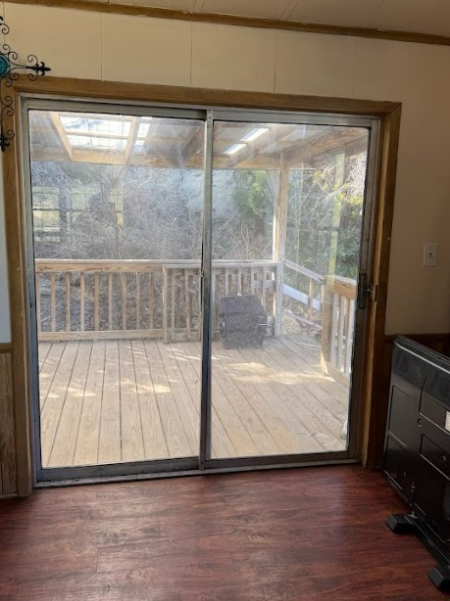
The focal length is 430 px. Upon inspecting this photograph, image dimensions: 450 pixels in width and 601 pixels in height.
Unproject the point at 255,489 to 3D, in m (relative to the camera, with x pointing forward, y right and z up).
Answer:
(2.38, 0.16, -1.02)

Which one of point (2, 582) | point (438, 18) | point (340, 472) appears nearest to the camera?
point (2, 582)

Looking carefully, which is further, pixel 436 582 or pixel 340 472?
pixel 340 472

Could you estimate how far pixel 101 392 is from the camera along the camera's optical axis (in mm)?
2492

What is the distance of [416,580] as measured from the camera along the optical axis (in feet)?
6.04

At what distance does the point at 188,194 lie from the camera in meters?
2.27

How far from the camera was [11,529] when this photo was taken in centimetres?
203

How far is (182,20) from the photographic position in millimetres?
2005

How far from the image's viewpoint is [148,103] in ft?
6.88

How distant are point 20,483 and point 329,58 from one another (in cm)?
269

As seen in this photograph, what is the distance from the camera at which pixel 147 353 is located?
248 centimetres

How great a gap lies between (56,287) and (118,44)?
1.22 m

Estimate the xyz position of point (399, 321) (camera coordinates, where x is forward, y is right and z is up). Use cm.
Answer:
(255, 100, -12)

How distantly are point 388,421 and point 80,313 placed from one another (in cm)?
177

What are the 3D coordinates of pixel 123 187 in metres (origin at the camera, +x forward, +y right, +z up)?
(2.21, -0.53, 0.59)

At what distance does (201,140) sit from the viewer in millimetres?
2226

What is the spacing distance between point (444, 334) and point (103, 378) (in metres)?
2.00

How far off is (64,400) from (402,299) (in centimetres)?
201

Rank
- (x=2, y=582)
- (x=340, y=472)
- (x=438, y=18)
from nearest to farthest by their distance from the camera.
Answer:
(x=2, y=582)
(x=438, y=18)
(x=340, y=472)

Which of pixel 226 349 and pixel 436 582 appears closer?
pixel 436 582

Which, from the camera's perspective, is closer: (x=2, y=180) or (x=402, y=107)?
(x=2, y=180)

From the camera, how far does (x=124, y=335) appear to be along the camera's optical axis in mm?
2407

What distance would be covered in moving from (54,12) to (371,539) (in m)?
2.80
